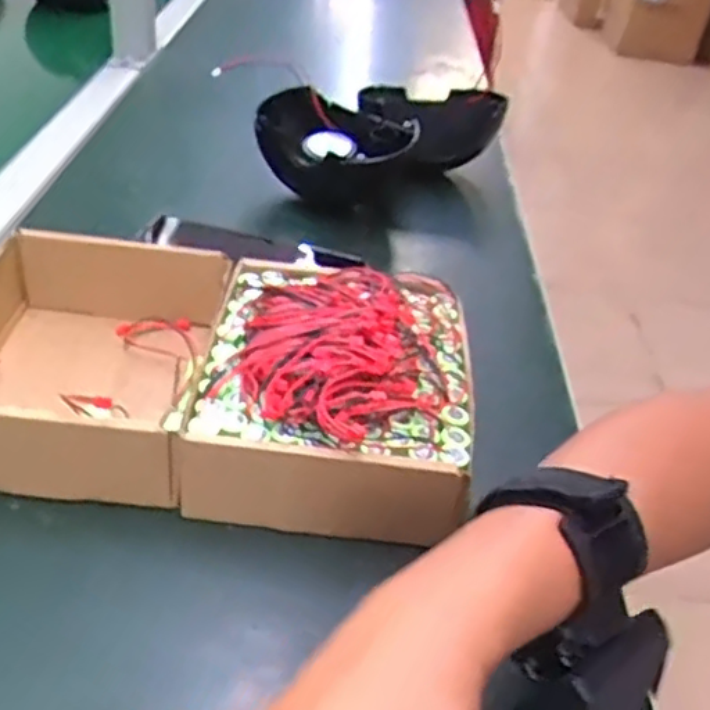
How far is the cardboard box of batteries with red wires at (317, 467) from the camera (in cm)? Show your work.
Edges: (181, 434), (473, 434)
Real size ≈ 15.8 cm
Size in the image = 473 − 181 = 292 px
Focal length ≈ 820 px
Depth = focal length × real size ÷ size in the image = 820 × 15.8 ÷ 292 = 44.4 cm
